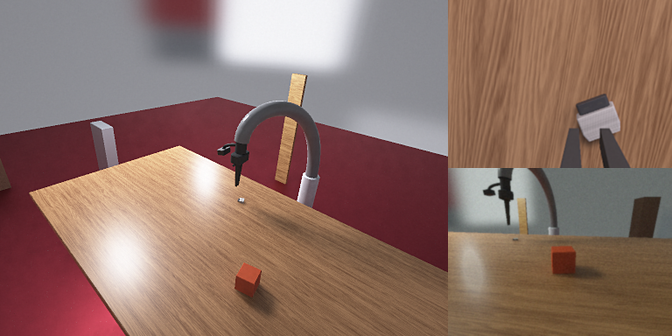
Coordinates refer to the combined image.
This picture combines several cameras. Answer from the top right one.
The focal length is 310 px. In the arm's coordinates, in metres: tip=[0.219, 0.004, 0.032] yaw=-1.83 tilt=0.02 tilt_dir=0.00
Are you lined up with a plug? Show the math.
Plug: at (597, 116)
Where the gripper would land: (582, 84)
Offset right in the image ≈ 0.010 m
Offset up in the image ≈ -0.020 m
Image right, in the arm's axes = (cos(yaw), sin(yaw)) = (cos(-1.83), sin(-1.83)) = (-0.256, -0.967)
Image up, in the arm's axes = (-sin(yaw), cos(yaw)) = (0.967, -0.256)
Move = offset right × image right + offset up × image up = 0.010 × (-0.256, -0.967) + (-0.020) × (0.967, -0.256) = (-0.022, -0.005) m
New position = tip + move = (0.219, 0.004) + (-0.022, -0.005) = (0.197, -0.001) m
Distance to move = √((-0.022)² + (-0.005)²) = 0.023 m
Lined up (within 0.02 m)? 0.023 ≥ 0.02, so no
